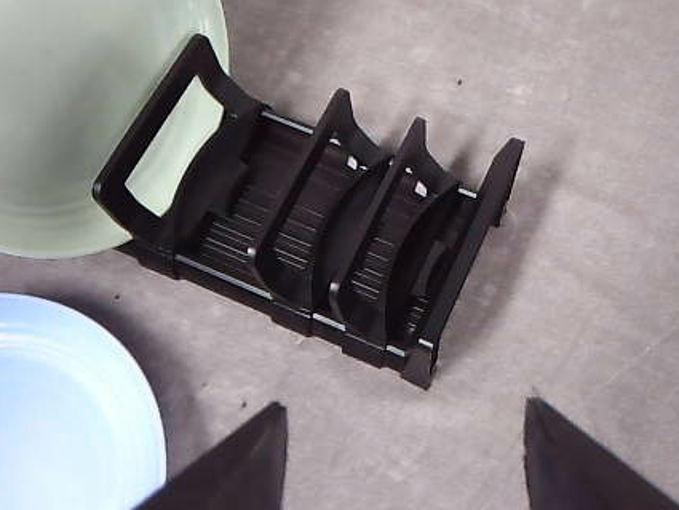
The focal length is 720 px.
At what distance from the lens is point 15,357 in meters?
0.405

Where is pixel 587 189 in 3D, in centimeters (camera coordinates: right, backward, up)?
(14.7, -41.6, 3.9)

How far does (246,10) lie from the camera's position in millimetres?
487

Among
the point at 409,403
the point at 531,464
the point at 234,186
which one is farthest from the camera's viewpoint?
the point at 234,186

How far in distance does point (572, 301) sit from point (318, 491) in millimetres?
170

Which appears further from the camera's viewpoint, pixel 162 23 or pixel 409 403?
pixel 162 23

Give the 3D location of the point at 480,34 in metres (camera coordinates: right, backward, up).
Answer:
(0.092, -0.465, 0.145)

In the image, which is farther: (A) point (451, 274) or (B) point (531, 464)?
(A) point (451, 274)

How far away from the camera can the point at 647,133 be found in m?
0.427

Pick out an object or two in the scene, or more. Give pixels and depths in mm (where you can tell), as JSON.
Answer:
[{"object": "green plate", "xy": [24, 47], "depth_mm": 360}, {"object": "black dish rack", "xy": [344, 239]}]

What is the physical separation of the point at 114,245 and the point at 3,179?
2.31 inches

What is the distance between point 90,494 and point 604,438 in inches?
10.30

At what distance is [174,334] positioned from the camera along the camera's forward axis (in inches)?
15.96

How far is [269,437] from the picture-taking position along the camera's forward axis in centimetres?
10.8

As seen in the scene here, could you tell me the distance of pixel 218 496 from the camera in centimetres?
9.1

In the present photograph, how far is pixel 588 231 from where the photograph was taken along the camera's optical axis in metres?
0.406

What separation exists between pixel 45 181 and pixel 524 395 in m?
0.268

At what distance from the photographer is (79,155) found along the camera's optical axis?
390mm
